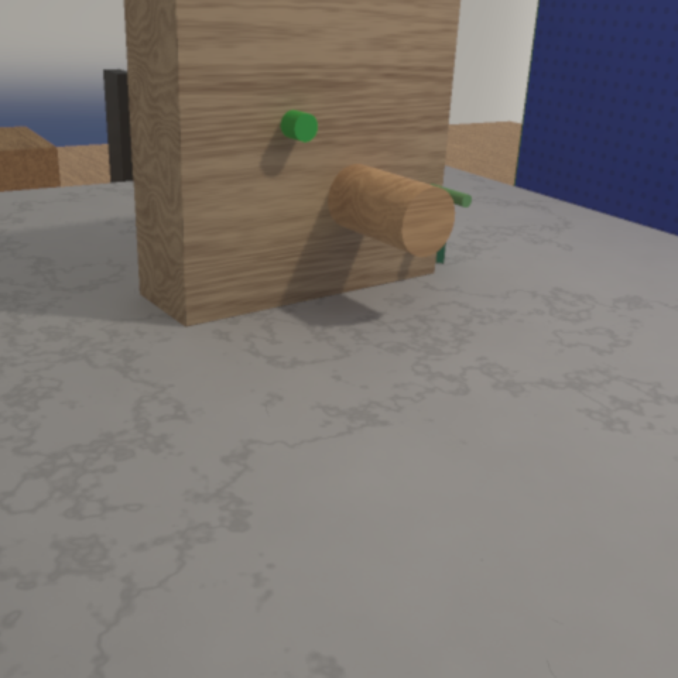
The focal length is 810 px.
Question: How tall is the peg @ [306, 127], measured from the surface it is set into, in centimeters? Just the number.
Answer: 1.4

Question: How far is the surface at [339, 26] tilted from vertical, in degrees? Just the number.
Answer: 0

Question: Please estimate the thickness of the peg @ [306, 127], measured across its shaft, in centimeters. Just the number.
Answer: 1.5

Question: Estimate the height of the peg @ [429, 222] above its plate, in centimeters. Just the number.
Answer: 6.7

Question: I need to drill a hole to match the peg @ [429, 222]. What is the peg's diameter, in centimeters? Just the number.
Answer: 3.9

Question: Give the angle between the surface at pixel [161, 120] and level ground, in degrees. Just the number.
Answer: 90

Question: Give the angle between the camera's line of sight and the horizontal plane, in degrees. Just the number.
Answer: 23

